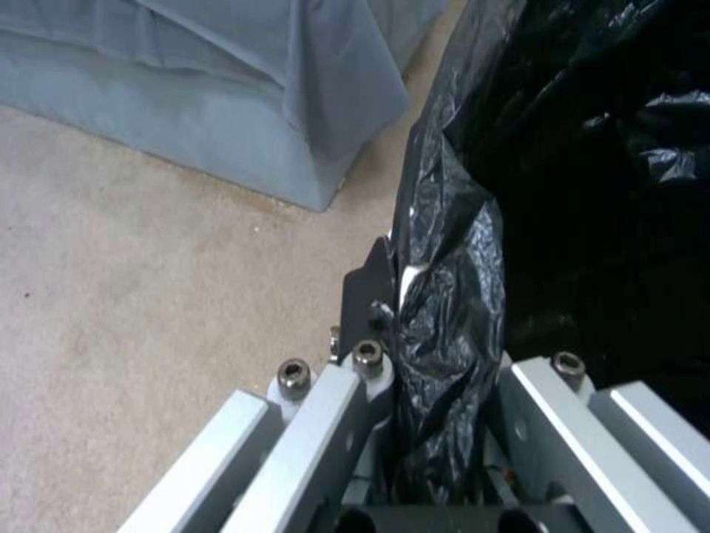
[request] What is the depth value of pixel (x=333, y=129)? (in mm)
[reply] 464 mm.
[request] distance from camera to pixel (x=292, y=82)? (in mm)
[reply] 410 mm.
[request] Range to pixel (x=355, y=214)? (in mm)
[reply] 587 mm.
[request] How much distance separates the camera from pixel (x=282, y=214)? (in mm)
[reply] 606 mm.
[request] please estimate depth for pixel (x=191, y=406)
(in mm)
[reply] 457 mm.
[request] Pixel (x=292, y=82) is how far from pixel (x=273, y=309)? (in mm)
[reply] 231 mm.
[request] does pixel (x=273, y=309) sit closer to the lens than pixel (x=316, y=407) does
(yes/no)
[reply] No.
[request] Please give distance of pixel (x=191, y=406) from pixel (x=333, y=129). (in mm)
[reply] 319 mm.
